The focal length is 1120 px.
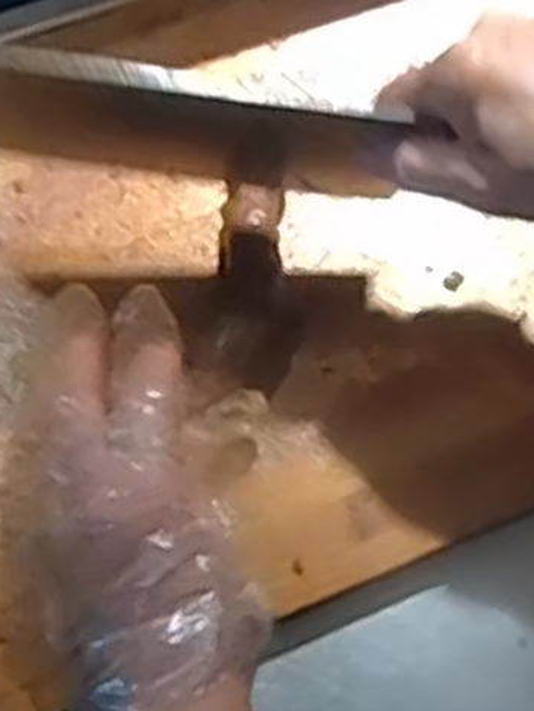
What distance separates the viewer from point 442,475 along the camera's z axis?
0.455m

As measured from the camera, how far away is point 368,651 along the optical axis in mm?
456

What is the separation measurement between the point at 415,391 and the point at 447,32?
176 millimetres

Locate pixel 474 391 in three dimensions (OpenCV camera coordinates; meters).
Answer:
(0.086, 0.015, 0.464)

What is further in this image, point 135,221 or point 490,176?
point 135,221

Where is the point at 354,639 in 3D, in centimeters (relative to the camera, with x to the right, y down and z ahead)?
(3.6, 11.6, 45.8)

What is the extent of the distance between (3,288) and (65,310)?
0.057 metres

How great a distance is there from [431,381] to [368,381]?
0.027 metres

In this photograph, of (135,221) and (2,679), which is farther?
(135,221)

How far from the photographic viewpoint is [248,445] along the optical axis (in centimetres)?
45.3

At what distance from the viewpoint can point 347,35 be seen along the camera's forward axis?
0.514 metres

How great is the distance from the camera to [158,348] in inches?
16.55

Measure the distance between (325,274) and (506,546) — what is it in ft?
0.448

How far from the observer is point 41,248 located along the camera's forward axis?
483mm

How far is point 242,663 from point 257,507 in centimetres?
7.7

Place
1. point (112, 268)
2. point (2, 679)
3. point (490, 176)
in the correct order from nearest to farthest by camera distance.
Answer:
point (490, 176)
point (2, 679)
point (112, 268)

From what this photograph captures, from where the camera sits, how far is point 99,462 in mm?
380

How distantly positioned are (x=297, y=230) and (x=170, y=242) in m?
0.055

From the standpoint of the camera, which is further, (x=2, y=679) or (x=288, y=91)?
(x=288, y=91)

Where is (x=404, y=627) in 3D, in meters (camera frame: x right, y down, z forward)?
(0.056, 0.111, 0.459)

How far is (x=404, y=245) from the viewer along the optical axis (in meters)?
0.480

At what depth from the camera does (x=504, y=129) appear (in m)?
0.343

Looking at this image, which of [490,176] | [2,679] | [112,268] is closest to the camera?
[490,176]
